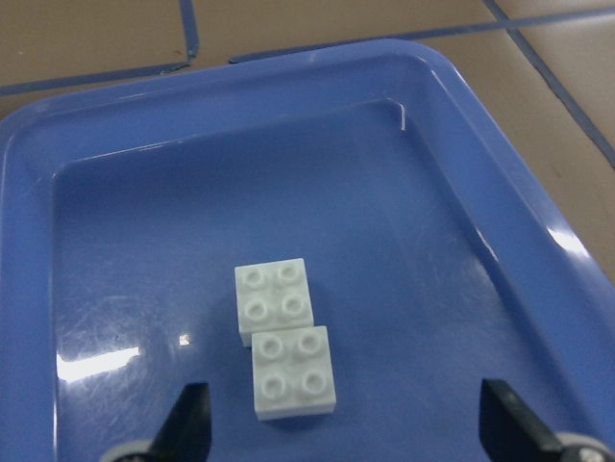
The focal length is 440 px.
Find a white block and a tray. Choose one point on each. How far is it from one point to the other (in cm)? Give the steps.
White block: at (291, 360), depth: about 17.9 cm
Tray: at (356, 159), depth: about 26.3 cm
Offset in the image plane: about 10.0 cm
Depth offset = 26.3 - 17.9 = 8.4 cm
Distance = sqrt(offset in the image plane^2 + depth offset^2) = sqrt(10.0^2 + 8.4^2) = 13.1 cm
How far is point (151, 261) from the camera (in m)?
0.224
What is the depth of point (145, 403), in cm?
18.7
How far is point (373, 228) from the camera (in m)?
0.237
